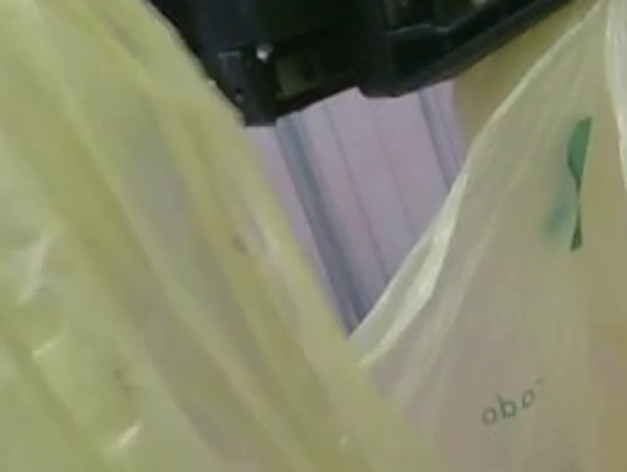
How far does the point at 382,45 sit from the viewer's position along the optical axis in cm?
22.3

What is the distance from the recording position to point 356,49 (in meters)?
0.232

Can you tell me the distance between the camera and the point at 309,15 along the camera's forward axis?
22.2 centimetres

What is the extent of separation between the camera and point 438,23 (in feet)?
0.725

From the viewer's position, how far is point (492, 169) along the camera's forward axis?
0.701 feet

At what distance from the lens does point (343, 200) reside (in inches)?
30.57

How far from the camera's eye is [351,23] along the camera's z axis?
9.01 inches

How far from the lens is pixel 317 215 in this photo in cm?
77.8

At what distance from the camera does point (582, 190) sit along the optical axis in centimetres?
21.8
